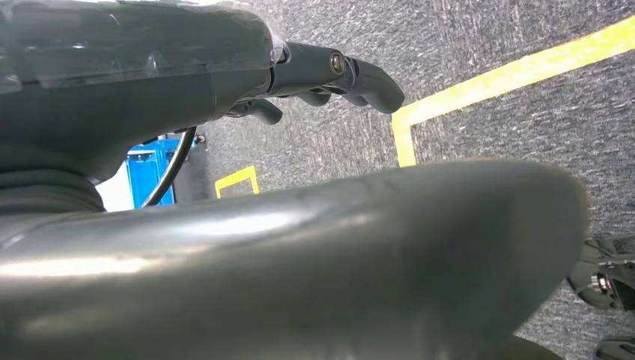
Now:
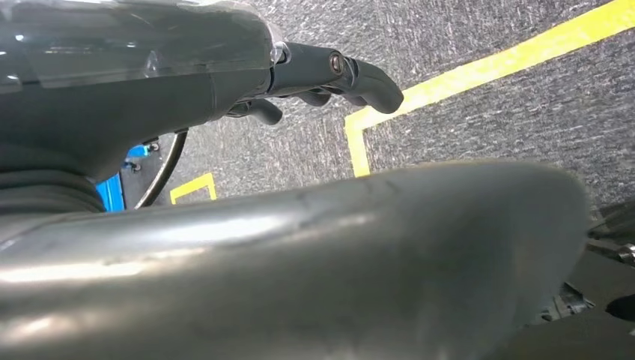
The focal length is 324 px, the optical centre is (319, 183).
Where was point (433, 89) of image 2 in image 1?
[494, 82]
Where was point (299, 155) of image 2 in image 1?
[342, 151]
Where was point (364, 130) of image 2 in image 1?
[412, 126]
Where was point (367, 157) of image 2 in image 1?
[415, 155]
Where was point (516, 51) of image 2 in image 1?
[600, 36]
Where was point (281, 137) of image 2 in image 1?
[323, 132]
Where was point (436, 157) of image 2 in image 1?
[493, 157]
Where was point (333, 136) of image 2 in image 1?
[379, 132]
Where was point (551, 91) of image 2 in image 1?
out of view
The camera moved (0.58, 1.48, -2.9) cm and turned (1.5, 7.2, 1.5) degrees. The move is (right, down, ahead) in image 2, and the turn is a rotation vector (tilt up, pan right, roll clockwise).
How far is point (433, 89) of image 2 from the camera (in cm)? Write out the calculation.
Same point in image 1: (494, 82)
Lens distortion: small
With the camera's turn undone = (494, 82) rotated by (-1.5, -7.2, -1.5) degrees = (441, 93)
Disparity in x = 441 - 433 = 8 px, too small to triangulate
Estimated depth ≈ 65.6 cm
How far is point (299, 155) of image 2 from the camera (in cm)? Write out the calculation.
Same point in image 1: (342, 151)
Lens distortion: small
With the camera's turn undone = (342, 151) rotated by (-1.5, -7.2, -1.5) degrees = (300, 160)
Disparity in y = 160 - 155 = 5 px, too small to triangulate
Estimated depth ≈ 94.1 cm
